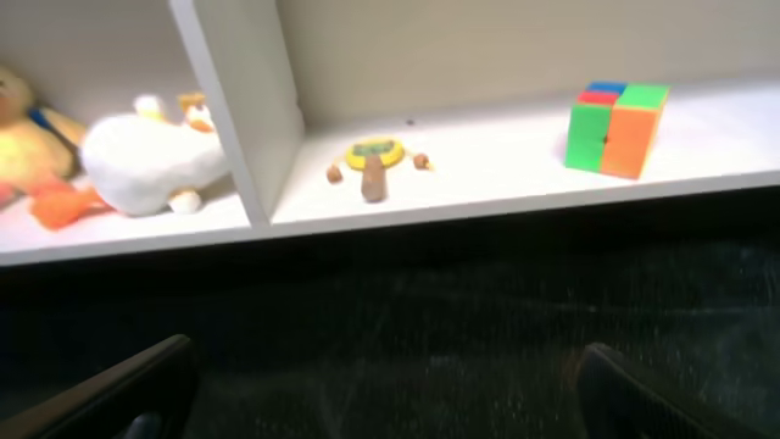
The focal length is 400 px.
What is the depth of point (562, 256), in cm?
34.4
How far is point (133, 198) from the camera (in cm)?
29.1
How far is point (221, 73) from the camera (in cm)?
22.6
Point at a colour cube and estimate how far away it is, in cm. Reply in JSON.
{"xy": [618, 107], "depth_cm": 25.6}
